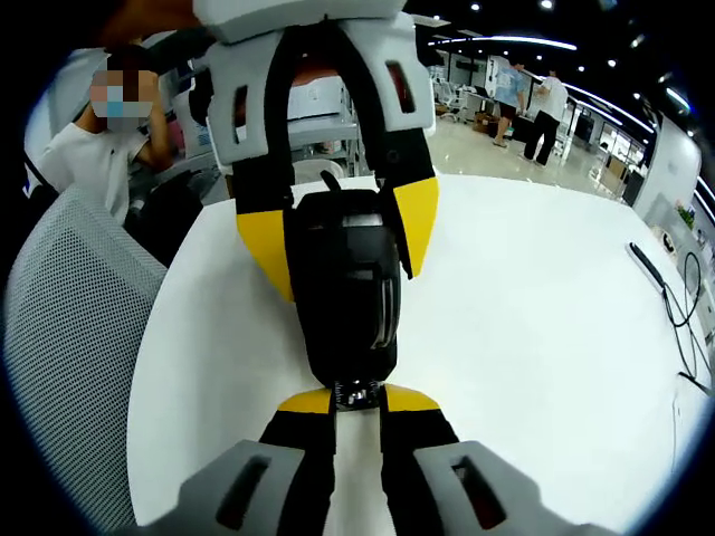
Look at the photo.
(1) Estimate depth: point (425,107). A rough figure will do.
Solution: The depth is 0.08 metres.
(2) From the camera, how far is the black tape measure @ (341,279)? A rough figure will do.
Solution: 0.09 metres, roughly.
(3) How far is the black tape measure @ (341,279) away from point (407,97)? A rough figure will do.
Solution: About 0.09 metres.
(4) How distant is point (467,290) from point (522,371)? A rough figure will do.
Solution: Somewhere around 0.08 metres.
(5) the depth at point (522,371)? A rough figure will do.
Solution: It's 0.12 metres away.
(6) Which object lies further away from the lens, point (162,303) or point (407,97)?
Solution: Point (162,303) is more distant.
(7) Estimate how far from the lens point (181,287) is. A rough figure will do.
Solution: I'd estimate 0.18 metres.
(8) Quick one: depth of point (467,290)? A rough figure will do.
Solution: The camera is 0.17 metres from point (467,290).
